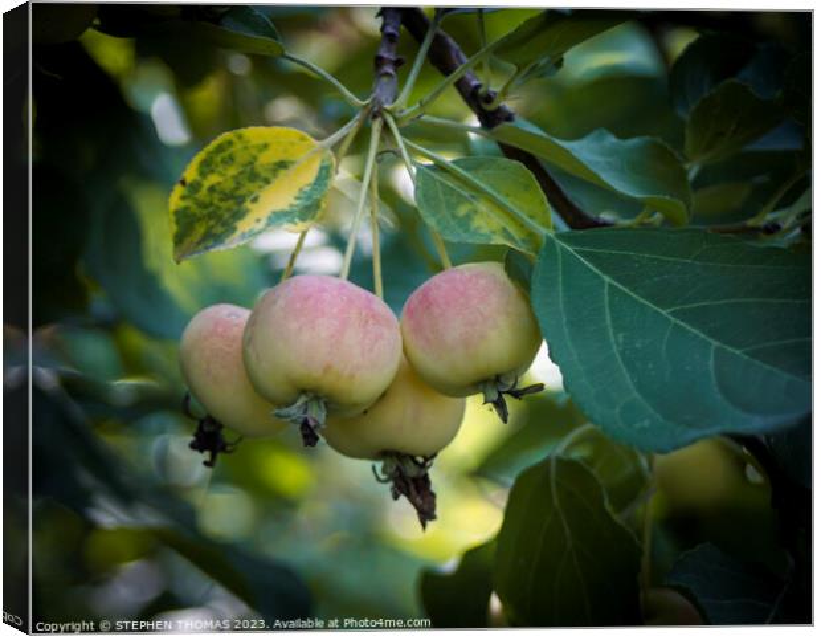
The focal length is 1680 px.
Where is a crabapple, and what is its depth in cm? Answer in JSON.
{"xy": [321, 349], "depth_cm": 32.2}
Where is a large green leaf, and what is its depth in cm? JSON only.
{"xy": [676, 333], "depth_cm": 34.4}
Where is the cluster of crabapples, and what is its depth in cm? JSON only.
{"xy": [363, 366], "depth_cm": 32.3}
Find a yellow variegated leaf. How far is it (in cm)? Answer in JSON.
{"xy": [248, 188], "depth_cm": 34.6}
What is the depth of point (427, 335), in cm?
33.4
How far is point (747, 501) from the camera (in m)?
0.489
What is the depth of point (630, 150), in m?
0.401
